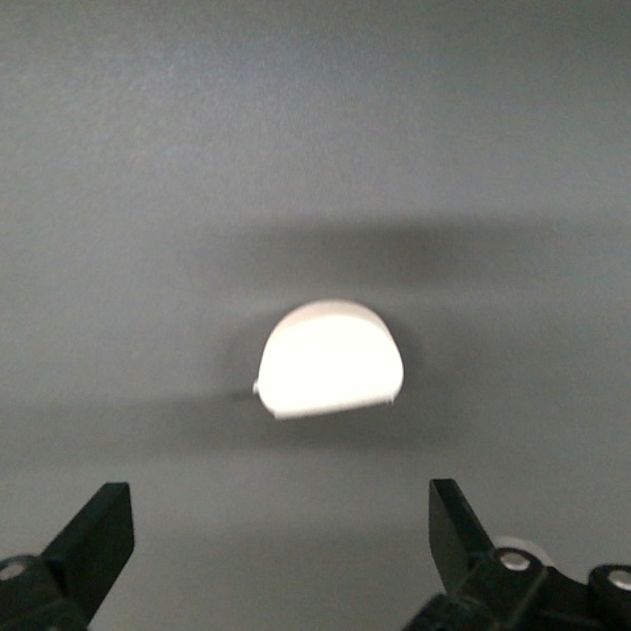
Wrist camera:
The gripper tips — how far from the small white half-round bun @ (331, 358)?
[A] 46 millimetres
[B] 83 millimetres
B
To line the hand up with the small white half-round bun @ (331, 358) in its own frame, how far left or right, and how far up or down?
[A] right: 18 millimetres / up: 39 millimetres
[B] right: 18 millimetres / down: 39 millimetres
A
